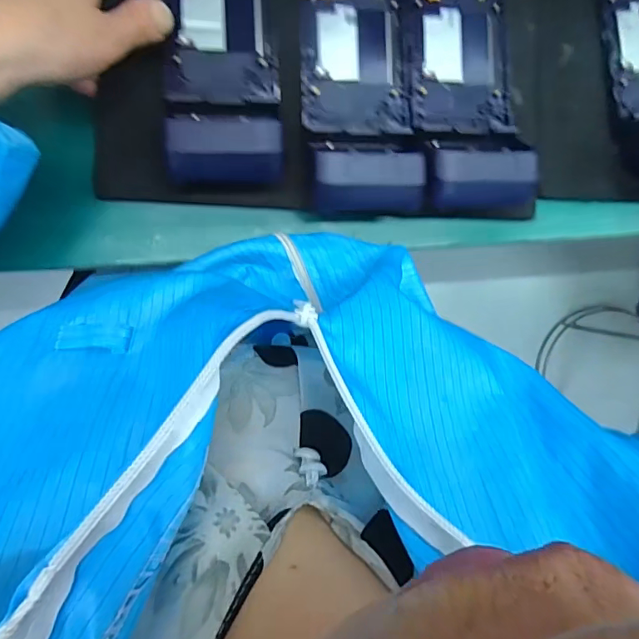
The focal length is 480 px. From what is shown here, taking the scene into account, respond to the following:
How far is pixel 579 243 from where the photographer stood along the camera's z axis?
1276mm

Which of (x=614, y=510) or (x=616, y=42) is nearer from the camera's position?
(x=614, y=510)

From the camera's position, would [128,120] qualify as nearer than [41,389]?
No

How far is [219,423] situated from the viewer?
0.740ft

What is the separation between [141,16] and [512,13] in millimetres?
287

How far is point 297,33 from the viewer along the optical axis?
34.3cm

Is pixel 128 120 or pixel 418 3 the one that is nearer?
pixel 128 120

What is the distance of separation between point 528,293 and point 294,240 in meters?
1.196

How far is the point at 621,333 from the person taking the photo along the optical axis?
1.291m

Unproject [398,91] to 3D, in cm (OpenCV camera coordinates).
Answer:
(6.0, -17.7, 35.9)

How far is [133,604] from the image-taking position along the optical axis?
142mm

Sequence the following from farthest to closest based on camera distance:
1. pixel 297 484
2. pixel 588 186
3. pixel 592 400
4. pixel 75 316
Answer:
pixel 592 400, pixel 588 186, pixel 75 316, pixel 297 484

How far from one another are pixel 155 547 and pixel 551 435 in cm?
20.6

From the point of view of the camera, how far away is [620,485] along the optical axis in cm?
23.2

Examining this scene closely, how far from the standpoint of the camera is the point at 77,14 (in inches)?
9.90

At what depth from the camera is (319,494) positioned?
214 mm

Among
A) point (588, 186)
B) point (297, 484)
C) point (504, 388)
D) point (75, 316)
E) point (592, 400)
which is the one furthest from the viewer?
point (592, 400)

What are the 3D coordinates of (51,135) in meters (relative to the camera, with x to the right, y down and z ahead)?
(-0.209, -0.143, 0.354)

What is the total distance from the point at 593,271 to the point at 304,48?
1.195 meters

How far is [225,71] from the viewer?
1.099 feet

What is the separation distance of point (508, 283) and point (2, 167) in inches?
52.46

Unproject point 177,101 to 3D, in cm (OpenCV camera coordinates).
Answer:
(-9.9, -15.2, 31.9)

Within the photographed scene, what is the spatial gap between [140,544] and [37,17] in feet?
0.854
